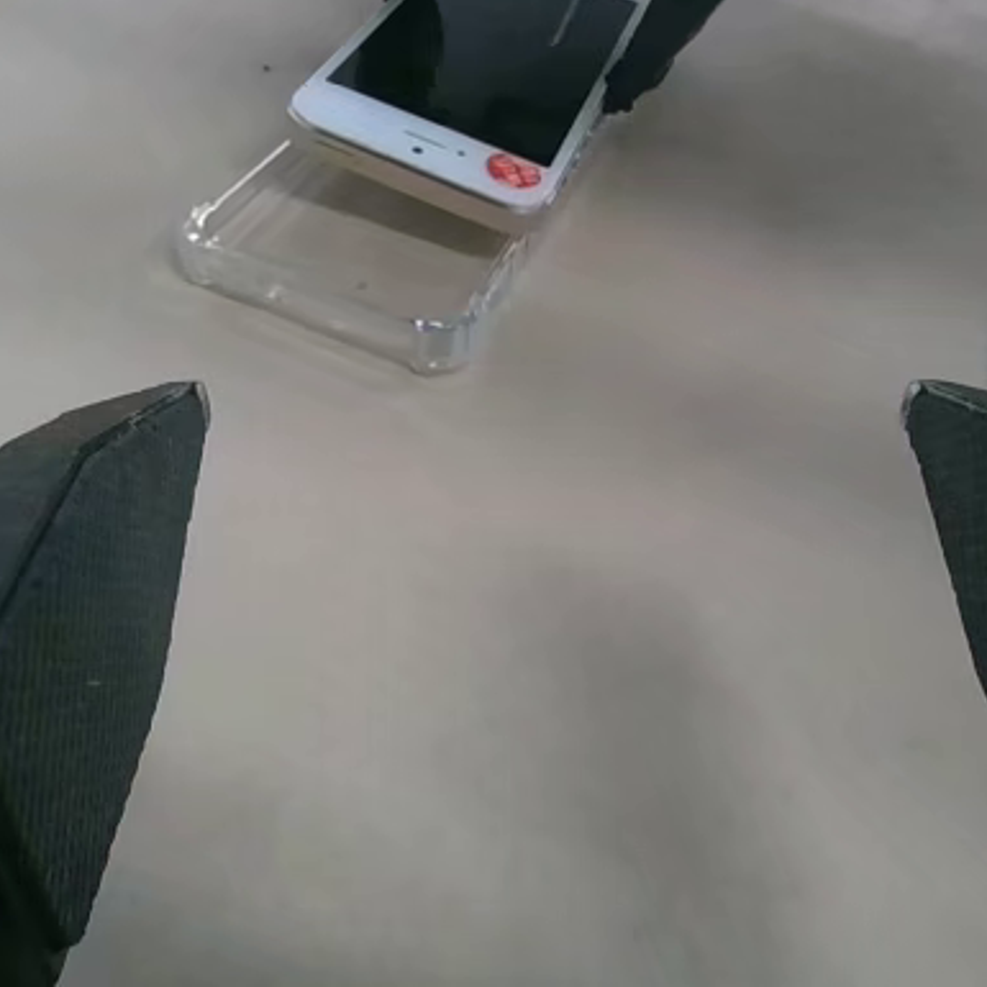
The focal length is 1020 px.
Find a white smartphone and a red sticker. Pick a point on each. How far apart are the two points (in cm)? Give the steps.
White smartphone: at (460, 101), depth: about 20.9 cm
Red sticker: at (506, 167), depth: about 19.5 cm
Gap in the image plane: about 1.9 cm
Depth gap = 20.9 - 19.5 = 1.4 cm
Straight-line distance = sqrt(gap in the image plane^2 + depth gap^2) = sqrt(1.9^2 + 1.4^2) = 2.4 cm
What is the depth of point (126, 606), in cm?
7.8
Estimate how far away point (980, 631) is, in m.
0.09
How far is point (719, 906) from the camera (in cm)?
11.3
